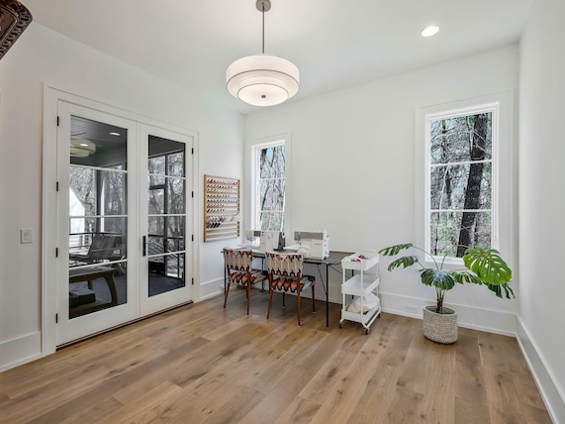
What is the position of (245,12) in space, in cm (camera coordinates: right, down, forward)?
(-32, -172, 251)

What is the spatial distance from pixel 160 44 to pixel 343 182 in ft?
9.01

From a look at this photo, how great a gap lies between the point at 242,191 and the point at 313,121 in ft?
5.54

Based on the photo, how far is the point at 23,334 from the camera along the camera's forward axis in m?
2.51

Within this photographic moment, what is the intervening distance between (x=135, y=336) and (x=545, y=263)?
12.2ft

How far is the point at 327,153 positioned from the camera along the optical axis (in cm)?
427

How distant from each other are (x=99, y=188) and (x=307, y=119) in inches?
116

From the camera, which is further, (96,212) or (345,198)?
(345,198)

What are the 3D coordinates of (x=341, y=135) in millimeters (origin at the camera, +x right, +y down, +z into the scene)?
(835, -1085, 4148)

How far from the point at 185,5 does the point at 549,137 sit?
295cm

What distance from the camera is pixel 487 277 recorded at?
2.55 meters

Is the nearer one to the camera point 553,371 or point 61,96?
point 553,371

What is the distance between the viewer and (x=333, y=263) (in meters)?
3.42

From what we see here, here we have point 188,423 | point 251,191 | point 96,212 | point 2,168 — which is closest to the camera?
point 188,423

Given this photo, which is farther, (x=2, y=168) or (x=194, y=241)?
(x=194, y=241)

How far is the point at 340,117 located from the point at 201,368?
350 centimetres

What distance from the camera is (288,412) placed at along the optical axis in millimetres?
1929

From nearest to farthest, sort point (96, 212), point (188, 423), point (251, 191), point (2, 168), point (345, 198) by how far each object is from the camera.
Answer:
point (188, 423) < point (2, 168) < point (96, 212) < point (345, 198) < point (251, 191)

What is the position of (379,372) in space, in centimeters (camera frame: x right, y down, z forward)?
(79, 132, 241)

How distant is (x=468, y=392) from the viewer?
2.17 metres

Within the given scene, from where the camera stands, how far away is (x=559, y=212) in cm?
190

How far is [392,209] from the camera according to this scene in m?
3.76

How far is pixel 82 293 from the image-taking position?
2.96 meters
